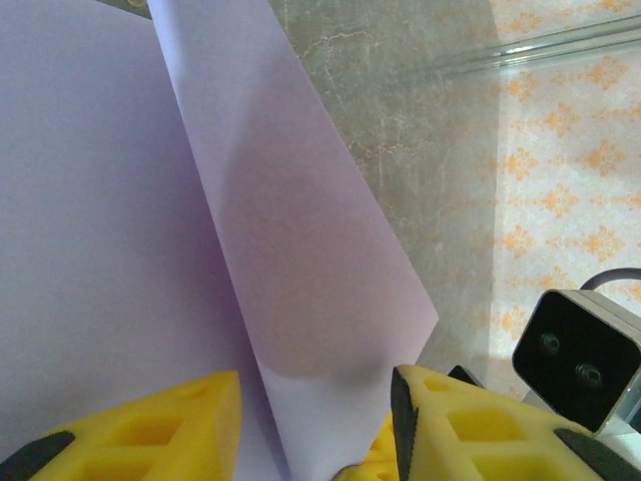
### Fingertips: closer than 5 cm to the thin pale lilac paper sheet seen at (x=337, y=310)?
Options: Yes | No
Yes

